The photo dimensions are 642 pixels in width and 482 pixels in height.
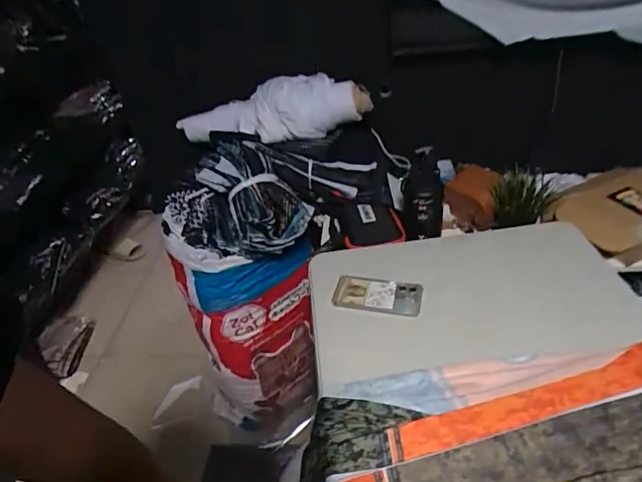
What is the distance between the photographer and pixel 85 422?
14.64 inches

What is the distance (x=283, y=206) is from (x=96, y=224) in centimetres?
124.8

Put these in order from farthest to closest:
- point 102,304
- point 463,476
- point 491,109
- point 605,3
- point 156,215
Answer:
1. point 156,215
2. point 102,304
3. point 491,109
4. point 605,3
5. point 463,476

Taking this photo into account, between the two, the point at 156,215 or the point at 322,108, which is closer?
the point at 322,108

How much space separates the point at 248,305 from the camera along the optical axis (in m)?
1.250

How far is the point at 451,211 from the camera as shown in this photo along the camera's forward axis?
1209 mm

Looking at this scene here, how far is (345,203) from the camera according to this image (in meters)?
1.198

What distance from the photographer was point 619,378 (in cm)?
71.1

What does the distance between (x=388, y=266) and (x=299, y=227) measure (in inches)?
9.06

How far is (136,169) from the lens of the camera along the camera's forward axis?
7.710 feet

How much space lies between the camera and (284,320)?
1.370 m

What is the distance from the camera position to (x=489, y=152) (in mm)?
1391

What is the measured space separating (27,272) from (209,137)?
1.028 metres

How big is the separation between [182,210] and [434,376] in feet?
2.518

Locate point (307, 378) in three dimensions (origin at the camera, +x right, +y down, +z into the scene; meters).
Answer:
(-0.041, 0.432, 1.465)

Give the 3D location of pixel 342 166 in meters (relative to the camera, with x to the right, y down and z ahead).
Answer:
(0.054, -0.187, 1.172)

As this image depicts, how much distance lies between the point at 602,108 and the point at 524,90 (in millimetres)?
206

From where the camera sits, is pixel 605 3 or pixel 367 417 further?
pixel 605 3

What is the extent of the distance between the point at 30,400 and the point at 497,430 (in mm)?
594

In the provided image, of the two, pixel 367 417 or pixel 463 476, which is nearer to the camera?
pixel 463 476

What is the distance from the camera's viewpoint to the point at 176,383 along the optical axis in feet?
5.954

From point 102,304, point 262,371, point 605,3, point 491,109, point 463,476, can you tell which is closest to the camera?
point 463,476

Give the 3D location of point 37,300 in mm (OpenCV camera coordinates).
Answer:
(-1064, 222, 1793)
